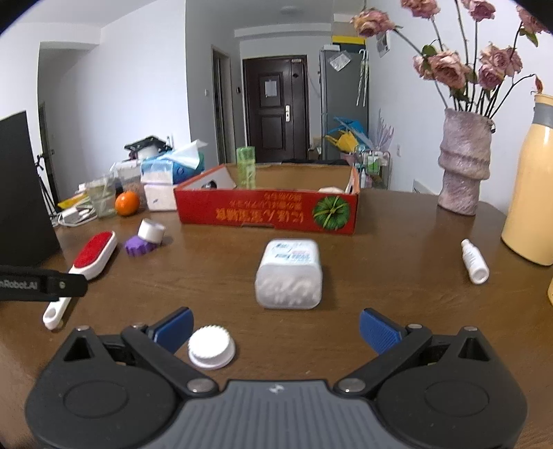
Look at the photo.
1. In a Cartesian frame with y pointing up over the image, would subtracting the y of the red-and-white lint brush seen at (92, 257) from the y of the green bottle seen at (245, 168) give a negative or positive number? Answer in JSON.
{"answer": "positive"}
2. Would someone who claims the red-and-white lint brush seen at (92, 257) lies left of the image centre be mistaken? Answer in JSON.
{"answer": "no"}
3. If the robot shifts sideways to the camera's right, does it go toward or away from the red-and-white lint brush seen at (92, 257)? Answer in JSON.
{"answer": "away from"}
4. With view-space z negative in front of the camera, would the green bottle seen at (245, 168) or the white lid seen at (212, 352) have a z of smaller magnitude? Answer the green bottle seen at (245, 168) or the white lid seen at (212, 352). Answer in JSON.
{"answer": "the white lid"}
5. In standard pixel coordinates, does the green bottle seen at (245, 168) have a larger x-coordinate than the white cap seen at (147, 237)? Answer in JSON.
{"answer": "yes"}
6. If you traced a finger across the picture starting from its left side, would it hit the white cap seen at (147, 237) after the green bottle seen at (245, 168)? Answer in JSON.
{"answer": "no"}
